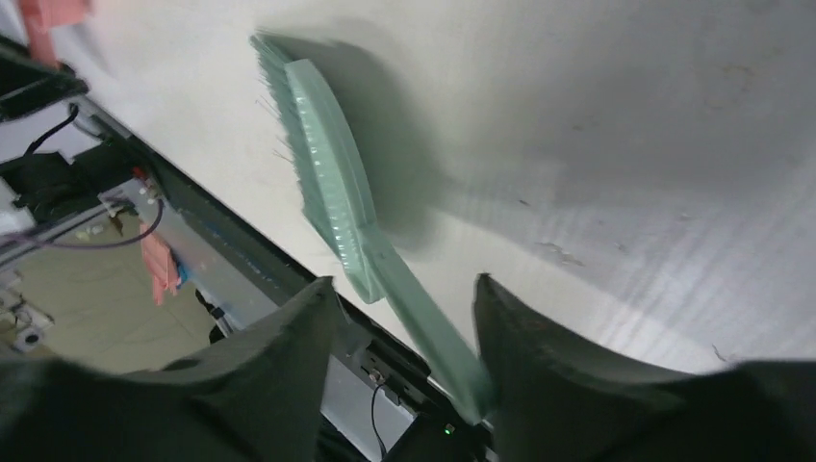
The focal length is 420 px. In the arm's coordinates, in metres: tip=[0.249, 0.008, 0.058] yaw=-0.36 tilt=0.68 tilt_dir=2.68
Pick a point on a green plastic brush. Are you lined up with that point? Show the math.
Green plastic brush: at (328, 154)
Spot straight below the gripper: (476, 212)
Offset right in the picture ~ -0.061 m
Offset up in the picture ~ 0.015 m
Picture right, in the arm's axes = (cos(yaw), sin(yaw)) = (cos(-0.36), sin(-0.36)) = (0.936, -0.352)
Picture up, in the arm's axes = (-sin(yaw), cos(yaw)) = (0.352, 0.936)
Move = offset right * picture right + offset up * picture up = -0.061 * (0.936, -0.352) + 0.015 * (0.352, 0.936) = (-0.052, 0.036) m
New position = tip + move = (0.249, 0.008) + (-0.052, 0.036) = (0.197, 0.044) m
Length of the move = sqrt((-0.052)**2 + 0.036**2) = 0.063 m
Lined up (within 0.02 m)? 0.063 >= 0.02, so no
